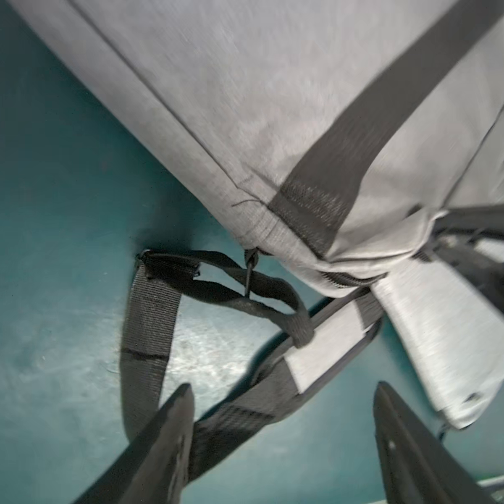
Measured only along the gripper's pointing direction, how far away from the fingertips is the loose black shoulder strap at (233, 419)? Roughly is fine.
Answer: 8 centimeters.
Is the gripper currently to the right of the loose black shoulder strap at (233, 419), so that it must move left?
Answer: yes
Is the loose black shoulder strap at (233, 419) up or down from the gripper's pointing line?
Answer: Down.
